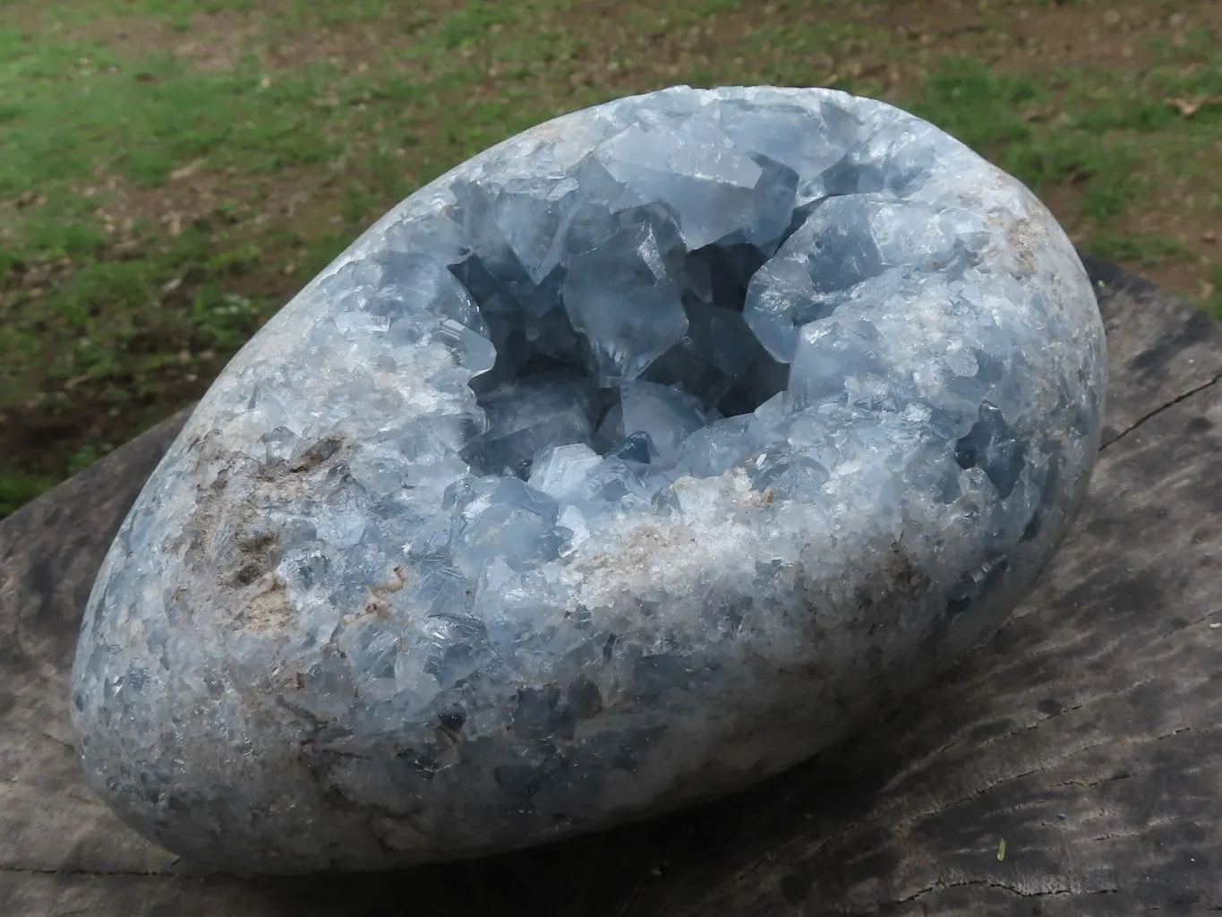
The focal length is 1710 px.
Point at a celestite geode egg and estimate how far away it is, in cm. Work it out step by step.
Pixel: (593, 491)
Endpoints: (87, 755), (1070, 248)
Size in pixels = sqrt((1070 - 87)^2 + (755 - 248)^2) = 1106 px
Real size ≈ 20.5 cm
Distance = focal length * real size / size in pixels = 1710 * 20.5 / 1106 = 31.7 cm
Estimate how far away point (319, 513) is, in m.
0.31
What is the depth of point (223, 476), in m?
0.32
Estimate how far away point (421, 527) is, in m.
0.31
